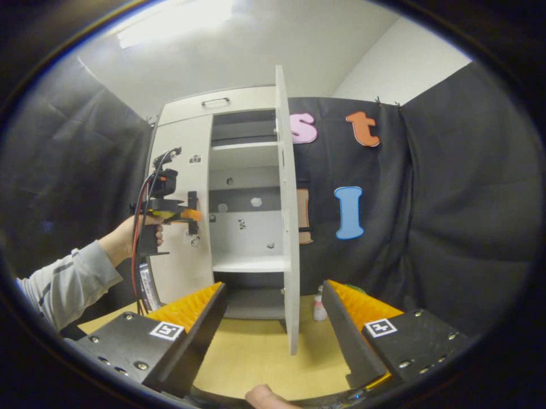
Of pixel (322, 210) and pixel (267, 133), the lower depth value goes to pixel (267, 133).
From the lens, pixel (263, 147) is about 60 cm away.
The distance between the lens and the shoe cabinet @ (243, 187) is 86 cm.
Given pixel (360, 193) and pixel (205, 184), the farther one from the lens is pixel (360, 193).
